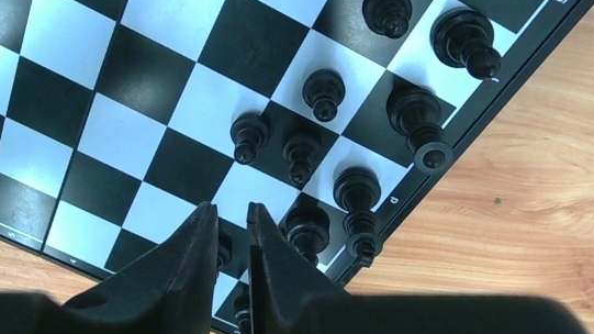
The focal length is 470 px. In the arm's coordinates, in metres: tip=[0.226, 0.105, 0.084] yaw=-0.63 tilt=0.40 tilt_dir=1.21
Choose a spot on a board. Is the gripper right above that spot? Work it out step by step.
Board: at (116, 22)
Going straight down, the gripper lands at: (247, 150)
Gap right in the image ≈ -0.050 m
Gap up in the image ≈ 0.048 m
Image right, in the arm's axes = (cos(yaw), sin(yaw)) = (cos(-0.63), sin(-0.63)) = (0.808, -0.589)
Image up, in the arm's axes = (-sin(yaw), cos(yaw)) = (0.589, 0.808)
Move = gap right × image right + gap up × image up = -0.050 × (0.808, -0.589) + 0.048 × (0.589, 0.808) = (-0.012, 0.068) m
Goal = tip + move = (0.226, 0.105) + (-0.012, 0.068) = (0.214, 0.173) m
Length of the move = √((-0.012)² + 0.068²) = 0.069 m
Lined up (within 0.02 m)? 0.069 ≥ 0.02, so no
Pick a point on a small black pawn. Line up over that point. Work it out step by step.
Small black pawn: at (324, 87)
Going straight down, the gripper lands at: (247, 150)
Gap right in the image ≈ 0.028 m
Gap up in the image ≈ 0.028 m
Image right, in the arm's axes = (cos(yaw), sin(yaw)) = (cos(-0.63), sin(-0.63)) = (0.808, -0.589)
Image up, in the arm's axes = (-sin(yaw), cos(yaw)) = (0.589, 0.808)
Move = gap right × image right + gap up × image up = 0.028 × (0.808, -0.589) + 0.028 × (0.589, 0.808) = (0.039, 0.006) m
Goal = tip + move = (0.226, 0.105) + (0.039, 0.006) = (0.265, 0.111) m
Length of the move = √(0.039² + 0.006²) = 0.039 m
Lined up to begin with (within 0.02 m)? 0.039 ≥ 0.02, so no
